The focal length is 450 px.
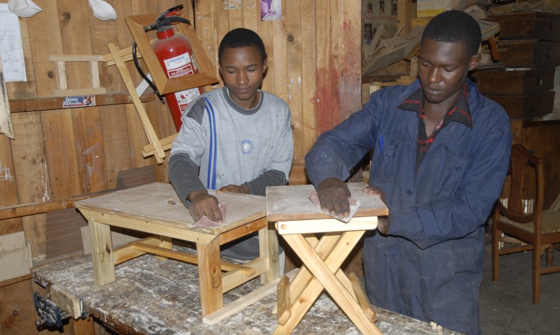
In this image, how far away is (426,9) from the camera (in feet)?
17.3

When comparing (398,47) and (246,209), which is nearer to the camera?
(246,209)

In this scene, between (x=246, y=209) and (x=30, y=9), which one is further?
(x=30, y=9)

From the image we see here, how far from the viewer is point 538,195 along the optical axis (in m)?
4.27

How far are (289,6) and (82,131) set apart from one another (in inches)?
68.9

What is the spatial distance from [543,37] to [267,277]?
212 inches

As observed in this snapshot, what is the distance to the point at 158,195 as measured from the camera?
2298 mm

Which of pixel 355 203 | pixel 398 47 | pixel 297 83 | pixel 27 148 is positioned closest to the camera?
pixel 355 203

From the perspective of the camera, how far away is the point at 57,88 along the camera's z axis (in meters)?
2.92

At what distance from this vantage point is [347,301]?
1.70 meters

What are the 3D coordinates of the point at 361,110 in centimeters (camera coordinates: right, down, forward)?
(40, -28, 223)

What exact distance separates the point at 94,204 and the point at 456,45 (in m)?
1.80

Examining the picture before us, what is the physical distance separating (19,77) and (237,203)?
5.59 feet

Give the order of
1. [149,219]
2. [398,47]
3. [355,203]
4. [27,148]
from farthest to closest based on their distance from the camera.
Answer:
[398,47]
[27,148]
[149,219]
[355,203]

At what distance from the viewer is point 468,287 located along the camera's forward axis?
2059mm

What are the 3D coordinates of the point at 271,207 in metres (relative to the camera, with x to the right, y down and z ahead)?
(-0.03, 0.15, 1.66)

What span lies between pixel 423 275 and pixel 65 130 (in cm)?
240

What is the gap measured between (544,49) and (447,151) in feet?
16.4

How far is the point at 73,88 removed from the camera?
3003 millimetres

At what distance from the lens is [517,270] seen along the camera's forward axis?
5241 mm

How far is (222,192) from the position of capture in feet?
7.39

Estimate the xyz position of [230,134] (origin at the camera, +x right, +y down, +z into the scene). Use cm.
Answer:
(-27, -18, 246)

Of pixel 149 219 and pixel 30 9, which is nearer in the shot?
pixel 149 219
